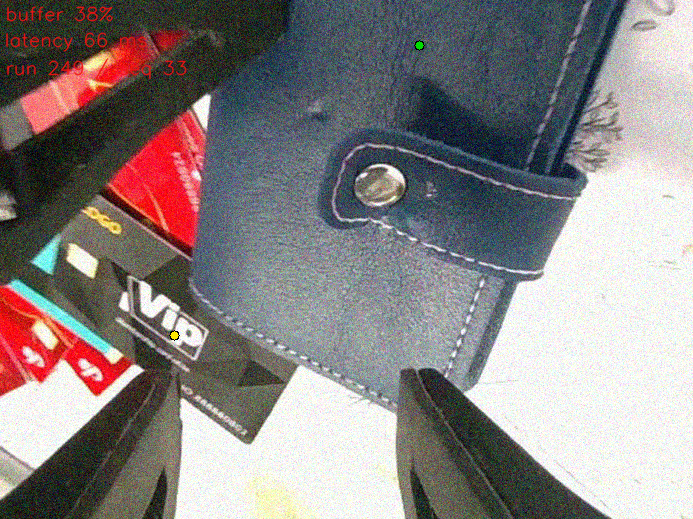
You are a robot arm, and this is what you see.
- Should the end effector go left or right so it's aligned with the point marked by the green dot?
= right
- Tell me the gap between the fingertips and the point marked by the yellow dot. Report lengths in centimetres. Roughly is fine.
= 11
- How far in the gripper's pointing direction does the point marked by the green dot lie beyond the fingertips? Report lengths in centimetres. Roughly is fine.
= 4
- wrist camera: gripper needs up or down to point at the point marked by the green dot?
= up
